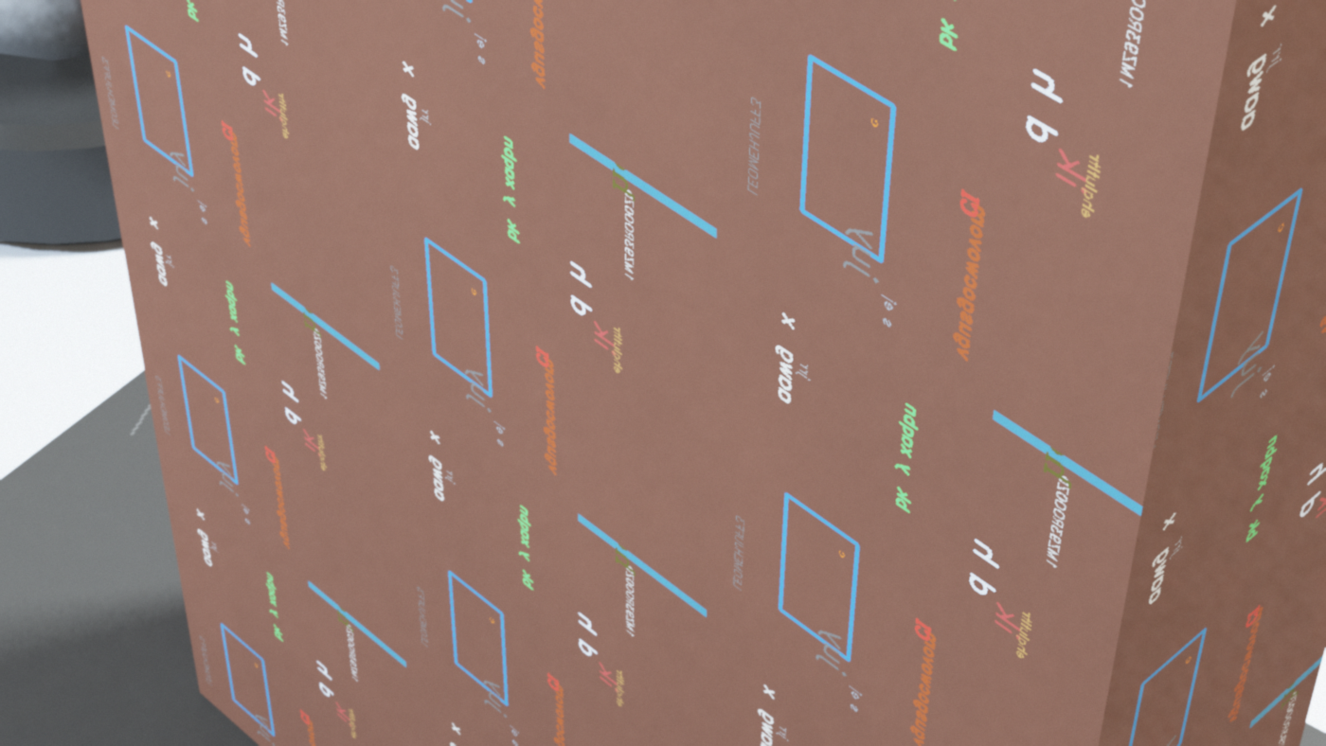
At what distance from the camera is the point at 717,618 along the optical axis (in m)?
0.368

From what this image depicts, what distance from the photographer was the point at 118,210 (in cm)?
44.4

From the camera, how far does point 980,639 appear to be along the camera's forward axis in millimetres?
324

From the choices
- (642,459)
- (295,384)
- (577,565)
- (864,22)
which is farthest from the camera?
(295,384)

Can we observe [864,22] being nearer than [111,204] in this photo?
Yes

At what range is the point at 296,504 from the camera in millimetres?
450

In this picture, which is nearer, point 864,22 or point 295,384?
point 864,22

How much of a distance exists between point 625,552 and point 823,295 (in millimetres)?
76

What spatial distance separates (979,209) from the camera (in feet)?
0.935

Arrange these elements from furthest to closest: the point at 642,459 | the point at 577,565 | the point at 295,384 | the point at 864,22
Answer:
the point at 295,384, the point at 577,565, the point at 642,459, the point at 864,22

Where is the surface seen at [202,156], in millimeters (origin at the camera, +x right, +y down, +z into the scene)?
(-69, -33, 412)

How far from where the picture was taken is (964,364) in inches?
11.81

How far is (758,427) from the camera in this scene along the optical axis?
0.337 meters

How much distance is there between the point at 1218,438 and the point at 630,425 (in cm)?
9.0

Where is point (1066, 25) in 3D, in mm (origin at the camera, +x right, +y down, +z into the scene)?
(39, -33, 262)

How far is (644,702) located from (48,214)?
27.1 centimetres

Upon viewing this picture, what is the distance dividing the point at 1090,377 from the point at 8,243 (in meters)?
0.394

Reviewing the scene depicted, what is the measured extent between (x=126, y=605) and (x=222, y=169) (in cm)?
16.2

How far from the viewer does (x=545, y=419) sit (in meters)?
0.375

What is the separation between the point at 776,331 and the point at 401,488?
0.112m

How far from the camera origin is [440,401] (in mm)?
395

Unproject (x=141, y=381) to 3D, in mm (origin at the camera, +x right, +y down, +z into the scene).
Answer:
(-113, 2, 592)
